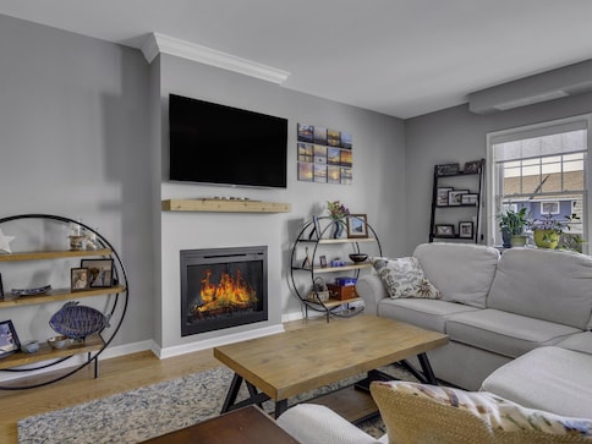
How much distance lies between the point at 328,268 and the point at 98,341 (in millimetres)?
2323

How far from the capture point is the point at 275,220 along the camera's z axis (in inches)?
147

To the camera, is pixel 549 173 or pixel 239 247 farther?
pixel 549 173

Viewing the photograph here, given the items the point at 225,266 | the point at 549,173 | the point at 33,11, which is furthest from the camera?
the point at 549,173

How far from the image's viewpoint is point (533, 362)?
1.83m

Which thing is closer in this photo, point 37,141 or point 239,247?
point 37,141

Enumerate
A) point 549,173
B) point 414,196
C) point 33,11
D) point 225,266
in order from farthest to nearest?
point 414,196
point 549,173
point 225,266
point 33,11

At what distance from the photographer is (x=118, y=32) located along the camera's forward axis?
281cm

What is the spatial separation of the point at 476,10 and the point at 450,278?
6.64ft

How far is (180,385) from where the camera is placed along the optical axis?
2462 mm

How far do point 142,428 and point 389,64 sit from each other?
3.50 metres

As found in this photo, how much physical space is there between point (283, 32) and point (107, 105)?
61.4 inches

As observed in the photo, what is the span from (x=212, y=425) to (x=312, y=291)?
3380 mm

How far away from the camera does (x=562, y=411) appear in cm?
145

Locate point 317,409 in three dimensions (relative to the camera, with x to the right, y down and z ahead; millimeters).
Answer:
(58, 524, 1035)

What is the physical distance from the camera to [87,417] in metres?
2.04

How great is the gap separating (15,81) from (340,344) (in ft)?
9.53

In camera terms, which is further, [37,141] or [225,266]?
[225,266]

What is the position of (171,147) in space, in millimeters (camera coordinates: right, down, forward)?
(-1030, -615, 2976)

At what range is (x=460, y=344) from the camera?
8.14 feet

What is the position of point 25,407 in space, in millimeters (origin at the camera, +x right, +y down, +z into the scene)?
(-1655, 1135, 2166)

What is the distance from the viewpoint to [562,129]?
3.95 m

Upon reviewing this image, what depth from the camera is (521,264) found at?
2.78 meters
